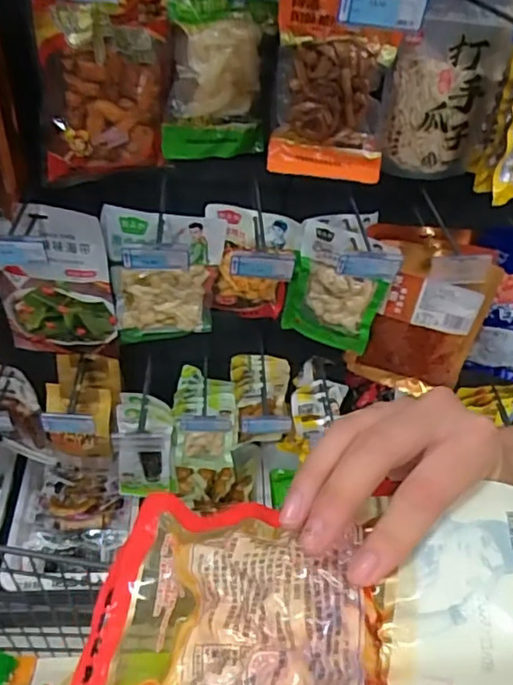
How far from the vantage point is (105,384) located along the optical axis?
1217 millimetres

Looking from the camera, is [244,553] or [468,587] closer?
[468,587]

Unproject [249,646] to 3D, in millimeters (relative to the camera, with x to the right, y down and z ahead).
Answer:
(-3, 122, 237)

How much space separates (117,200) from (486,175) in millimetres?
576

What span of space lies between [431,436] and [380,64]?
27.67 inches

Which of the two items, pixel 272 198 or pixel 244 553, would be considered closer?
pixel 244 553

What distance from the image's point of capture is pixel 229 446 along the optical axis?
3.900 feet

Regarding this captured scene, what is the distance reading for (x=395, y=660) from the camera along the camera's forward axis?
0.710 feet

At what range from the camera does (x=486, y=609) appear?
8.63 inches

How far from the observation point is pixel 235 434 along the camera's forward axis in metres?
1.210

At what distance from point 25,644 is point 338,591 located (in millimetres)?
802

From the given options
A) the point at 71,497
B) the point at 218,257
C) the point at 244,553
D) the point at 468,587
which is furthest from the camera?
the point at 71,497

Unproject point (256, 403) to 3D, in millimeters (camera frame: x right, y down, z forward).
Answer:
(0, 120, 1183)

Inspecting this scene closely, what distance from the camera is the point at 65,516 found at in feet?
4.365

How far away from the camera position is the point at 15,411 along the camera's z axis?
1.148 m

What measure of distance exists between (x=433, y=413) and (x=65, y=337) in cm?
87.9

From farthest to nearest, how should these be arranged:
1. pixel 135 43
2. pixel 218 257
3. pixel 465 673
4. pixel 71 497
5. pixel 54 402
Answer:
1. pixel 71 497
2. pixel 54 402
3. pixel 218 257
4. pixel 135 43
5. pixel 465 673

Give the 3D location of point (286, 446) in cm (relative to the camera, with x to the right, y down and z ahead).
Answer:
(6.2, 21.8, 125.5)

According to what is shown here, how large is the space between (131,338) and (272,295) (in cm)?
26.0

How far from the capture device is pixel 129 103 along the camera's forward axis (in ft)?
2.850

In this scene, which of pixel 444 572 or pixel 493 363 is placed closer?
pixel 444 572

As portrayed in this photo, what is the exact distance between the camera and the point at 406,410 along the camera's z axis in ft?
0.901

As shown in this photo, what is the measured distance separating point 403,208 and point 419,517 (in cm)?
88.0
